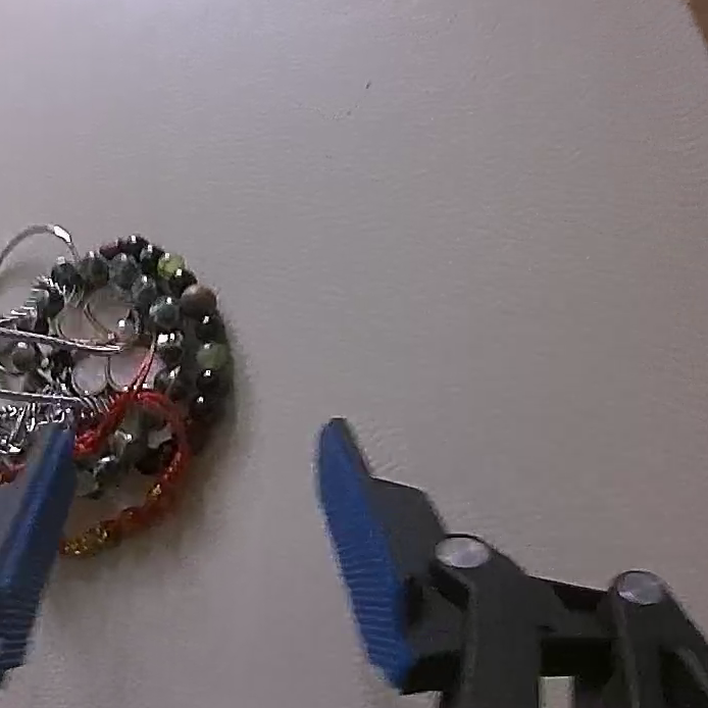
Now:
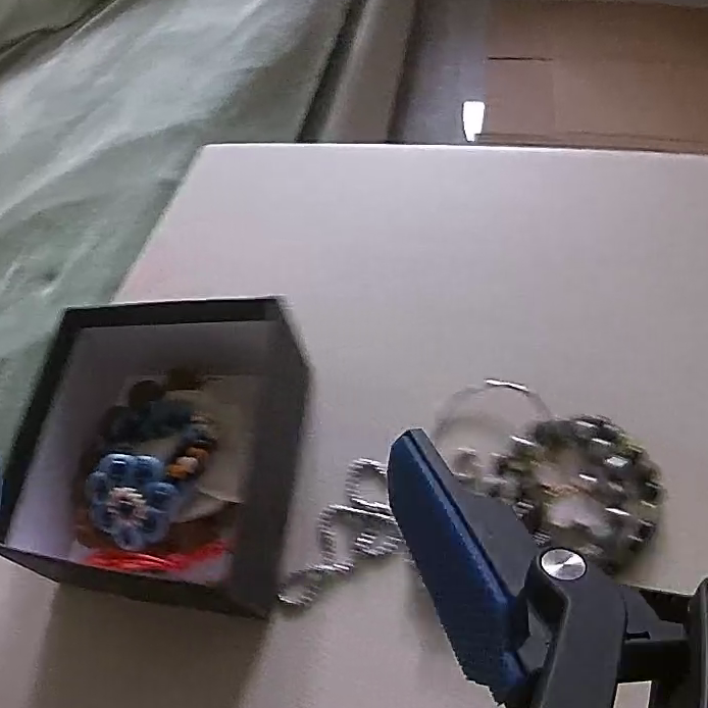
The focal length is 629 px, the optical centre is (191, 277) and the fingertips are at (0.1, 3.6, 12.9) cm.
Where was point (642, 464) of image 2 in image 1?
[191, 294]
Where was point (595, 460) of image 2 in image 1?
[141, 302]
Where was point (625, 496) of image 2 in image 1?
[185, 344]
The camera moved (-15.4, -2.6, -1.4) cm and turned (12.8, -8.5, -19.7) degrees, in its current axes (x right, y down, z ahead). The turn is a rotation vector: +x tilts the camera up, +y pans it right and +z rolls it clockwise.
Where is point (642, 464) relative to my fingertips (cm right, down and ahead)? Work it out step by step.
Same point in image 1: (191, 294)
Lens distortion: too large to triangulate
Depth by eye ≈ 18.7 cm
Right of the camera ≈ 17.3 cm
Down from the camera ≈ 7.2 cm
Offset = (right, down, depth) - fingertips = (17.3, 7.2, 18.7) - (0.1, 3.6, 12.9) = (17.2, 3.6, 5.8) cm
Between the fingers? no
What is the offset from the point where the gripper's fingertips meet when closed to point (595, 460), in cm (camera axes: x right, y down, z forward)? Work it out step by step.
Same point in image 1: (141, 302)
Lens distortion: too large to triangulate
Depth by eye ≈ 19.7 cm
Right of the camera ≈ 15.5 cm
Down from the camera ≈ 7.0 cm
Offset = (right, down, depth) - fingertips = (15.5, 7.0, 19.7) - (0.1, 3.6, 12.9) = (15.4, 3.4, 6.8) cm
Between the fingers? no
